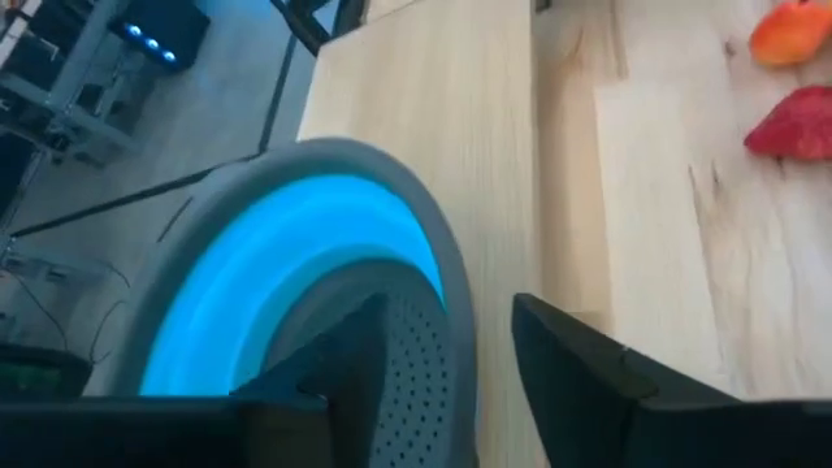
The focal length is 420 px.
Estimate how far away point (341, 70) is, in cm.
35.4
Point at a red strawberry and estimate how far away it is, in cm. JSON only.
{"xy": [793, 135], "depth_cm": 18.9}
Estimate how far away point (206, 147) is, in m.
2.368
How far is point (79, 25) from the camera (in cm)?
264.3
